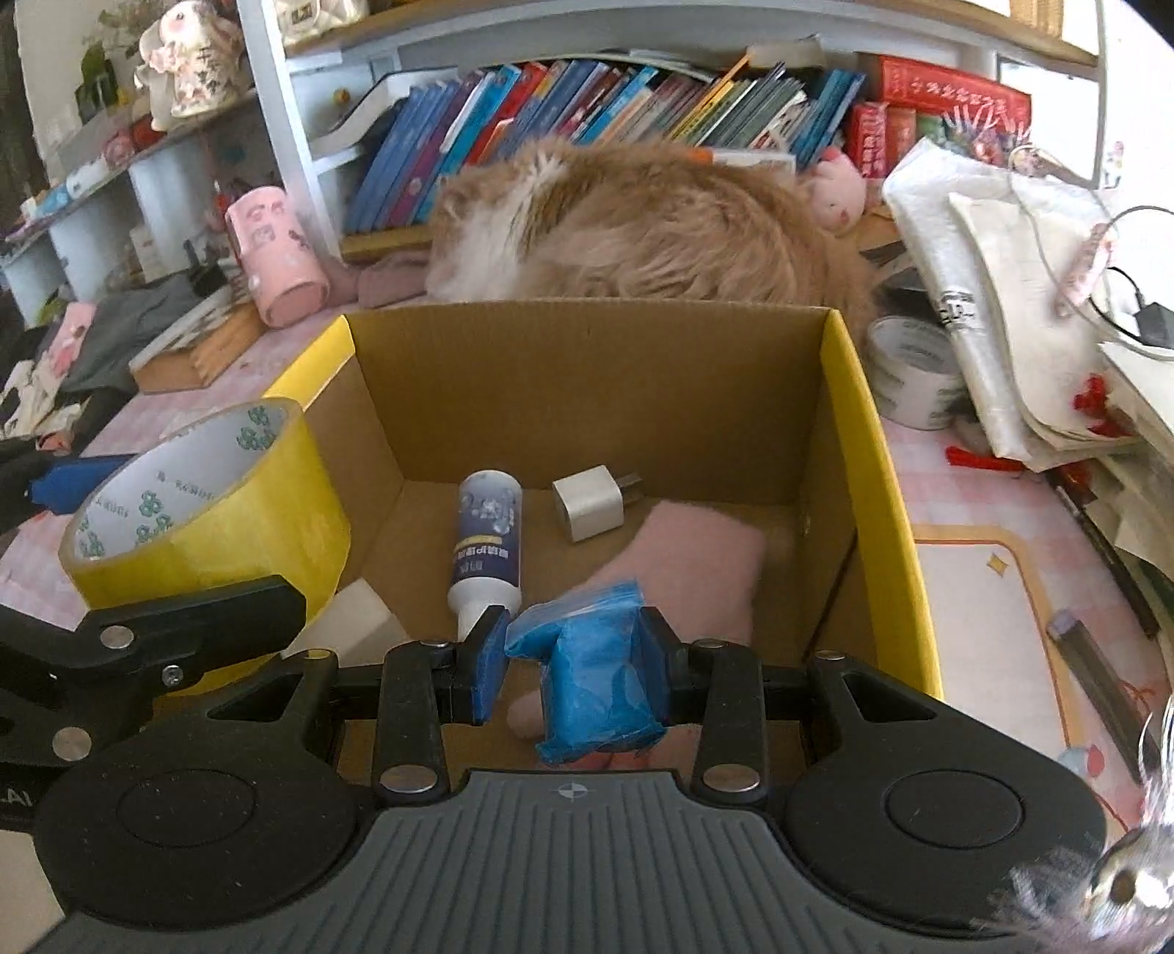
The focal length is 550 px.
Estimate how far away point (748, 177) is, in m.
0.347
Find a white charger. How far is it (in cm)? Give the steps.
Position in the image: (588, 498)
Edge pixels: (590, 469), (610, 529)
Size in pixels = sqrt((610 - 590)**2 + (529 - 469)**2) = 63 px
Physical size ~ 3.2 cm
Distance = focal length * physical size / size in pixels = 550 * 3.2 / 63 = 27.9 cm
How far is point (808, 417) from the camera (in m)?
0.236
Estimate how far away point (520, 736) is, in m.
0.207
